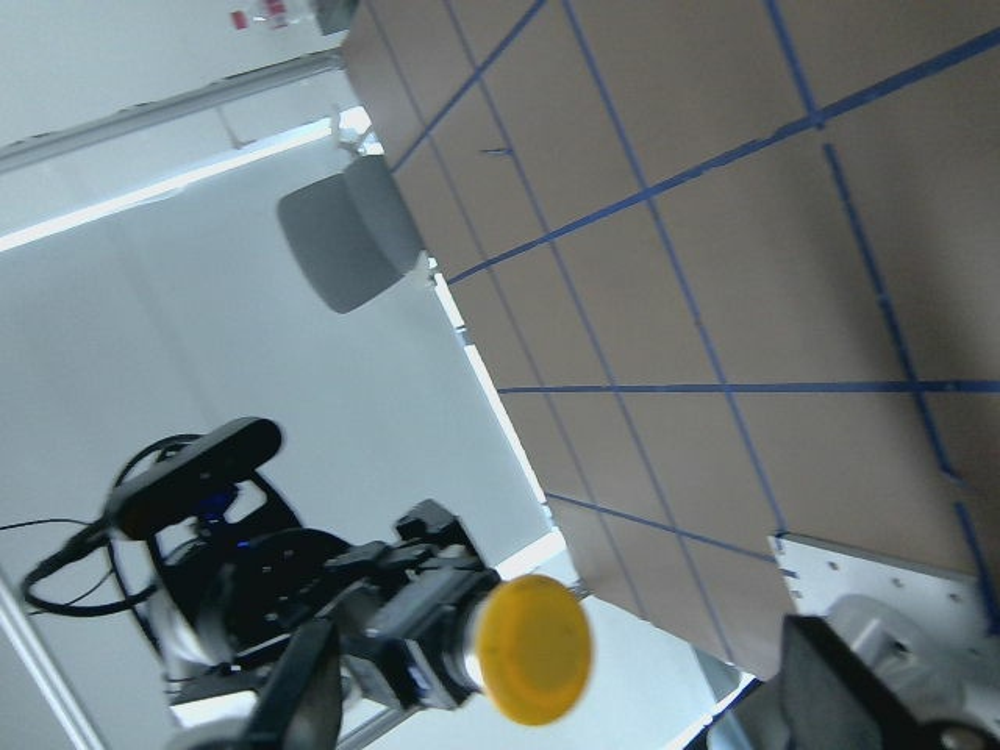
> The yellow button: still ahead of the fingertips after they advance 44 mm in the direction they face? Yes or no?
Yes
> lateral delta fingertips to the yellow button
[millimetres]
Left by 1 mm
